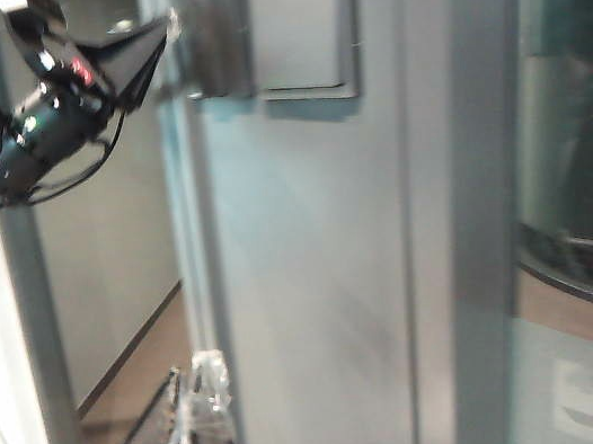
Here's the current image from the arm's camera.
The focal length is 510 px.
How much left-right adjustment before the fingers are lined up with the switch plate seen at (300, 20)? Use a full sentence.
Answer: The TCP must translate sideways to align with the switch plate seen at (300, 20), by 4.1 centimetres right.
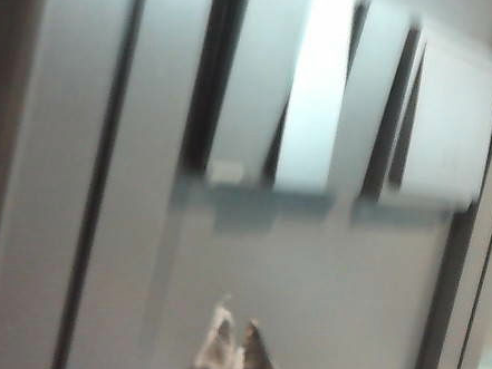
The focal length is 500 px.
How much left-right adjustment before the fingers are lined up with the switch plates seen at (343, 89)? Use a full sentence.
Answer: The TCP must translate sideways to align with the switch plates seen at (343, 89), by 3.2 centimetres right.
